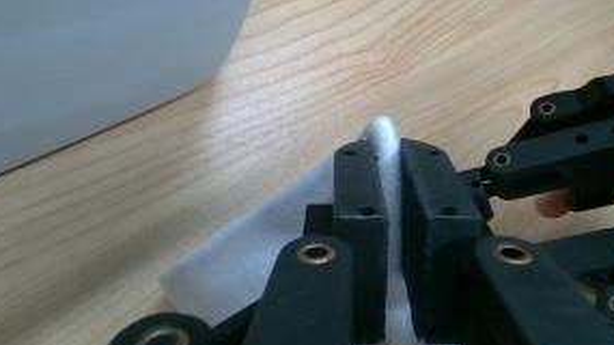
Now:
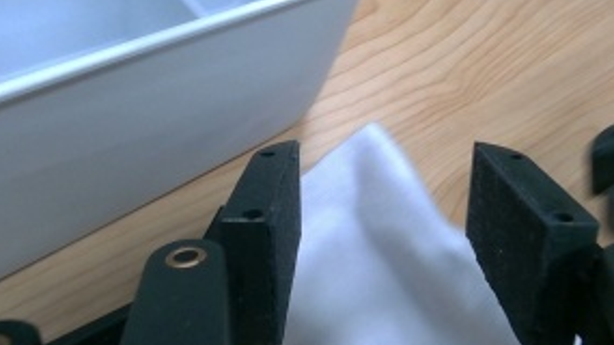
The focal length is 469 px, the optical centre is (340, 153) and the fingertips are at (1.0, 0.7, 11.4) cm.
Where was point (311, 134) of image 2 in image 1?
[221, 98]
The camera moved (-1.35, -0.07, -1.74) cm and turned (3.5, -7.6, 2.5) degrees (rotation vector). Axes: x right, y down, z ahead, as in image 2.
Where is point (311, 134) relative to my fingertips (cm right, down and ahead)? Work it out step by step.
In image 1: (221, 98)
Lens distortion: small
Without the rotation = (221, 98) rotated by (-3.5, 7.6, -2.5) degrees = (284, 132)
Parallax in x = 284 − 311 = -27 px
Pixels from centre = 284 − 340 = -56 px
Depth = (focal length × move right − pixels from centre × move ahead) ÷ parallax = (469 × (-1.35) − (-56) × (-1.74)) ÷ (-27) = (-633.15 − 97.44) ÷ (-27) = -730.59 ÷ (-27) = 27.1 cm
Right of the camera = (x − centre x) × depth ÷ focal length = (311 − 340) × 27.1 ÷ 469 = -1.7 cm
Down from the camera = (y − centre y) × depth ÷ focal length = (134 − 153) × 27.1 ÷ 469 = -1.1 cm
Offset = (right, down, depth) − fingertips = (-1.7, -1.1, 27.1) − (1.0, 0.7, 11.4) = (-2.7, -1.8, 15.7) cm
Between the fingers? no
